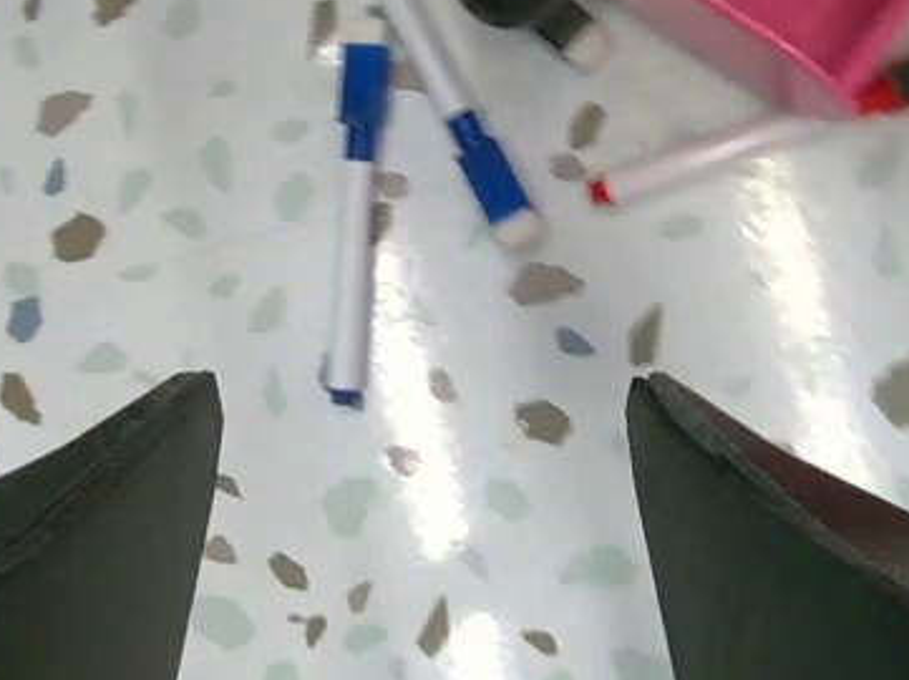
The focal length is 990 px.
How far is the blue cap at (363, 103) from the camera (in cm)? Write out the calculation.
Actual size ≈ 3.3 cm
Edges: (363, 44), (363, 159)
Size in pixels = 159 − 44 = 115 px
Distance from the camera = focal length × actual size / size in pixels = 990 × 3.3 / 115 = 28.4 cm
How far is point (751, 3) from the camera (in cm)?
25.8
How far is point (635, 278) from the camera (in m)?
0.28
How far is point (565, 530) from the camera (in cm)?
28.3
